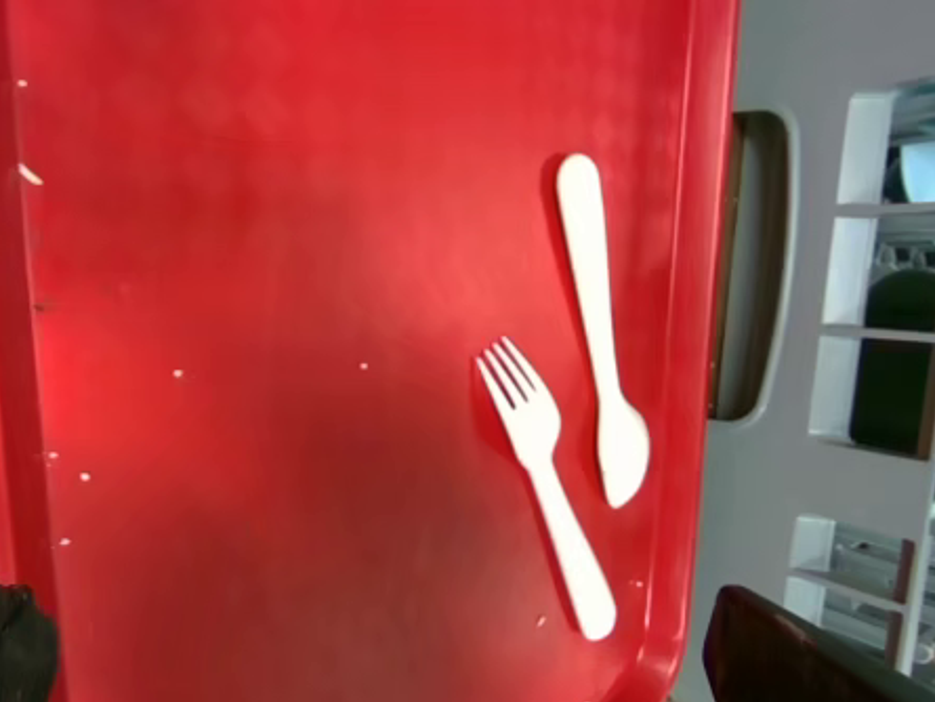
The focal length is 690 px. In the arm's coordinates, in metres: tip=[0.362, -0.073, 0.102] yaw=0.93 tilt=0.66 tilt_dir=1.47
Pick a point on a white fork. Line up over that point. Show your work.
White fork: at (551, 494)
Spot straight below the gripper: (151, 452)
Gap right in the image ≈ 0.161 m
Gap up in the image ≈ -0.038 m
Image right, in the arm's axes = (cos(yaw), sin(yaw)) = (cos(0.93), sin(0.93)) = (0.598, 0.802)
Image up, in the arm's axes = (-sin(yaw), cos(yaw)) = (-0.802, 0.598)
Move = gap right · image right + gap up · image up = 0.161 · (0.598, 0.802) + (-0.038) · (-0.802, 0.598) = (0.127, 0.106) m
New position = tip + move = (0.362, -0.073) + (0.127, 0.106) = (0.489, 0.033) m
Distance to move = √(0.127² + 0.106²) = 0.165 m
Lined up to begin with (within 0.02 m)? 0.165 ≥ 0.02, so no
